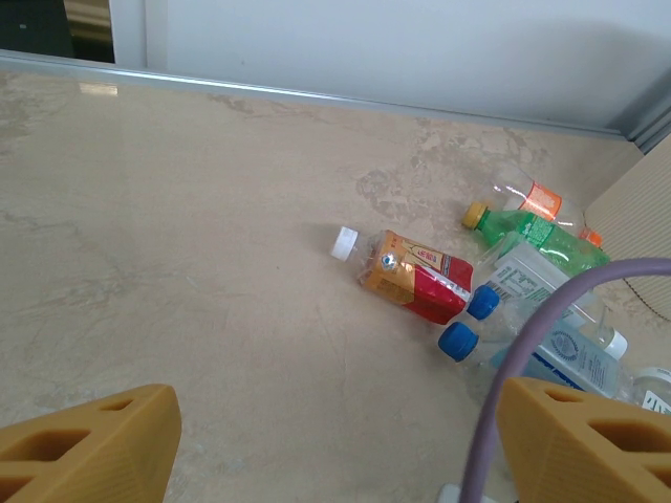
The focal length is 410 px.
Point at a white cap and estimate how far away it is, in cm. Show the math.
Location: (343, 245)
Opposite edges: (338, 257), (350, 229)
Size in pixels = sqrt((350 - 338)^2 + (257 - 229)^2) = 30 px
True size: about 2.9 cm
Distance = focal length * true size / size in pixels = 410 * 2.9 / 30 = 39.6 cm
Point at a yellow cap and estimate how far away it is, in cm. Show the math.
Location: (476, 210)
Opposite edges: (467, 226), (481, 202)
Size in pixels = sqrt((481 - 467)^2 + (226 - 202)^2) = 28 px
True size: about 3.1 cm
Distance = focal length * true size / size in pixels = 410 * 3.1 / 28 = 45.4 cm
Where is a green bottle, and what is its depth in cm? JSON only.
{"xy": [571, 254], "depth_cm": 44.3}
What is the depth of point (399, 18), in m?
0.577
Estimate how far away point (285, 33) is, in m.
0.559
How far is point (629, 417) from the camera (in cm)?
7.0
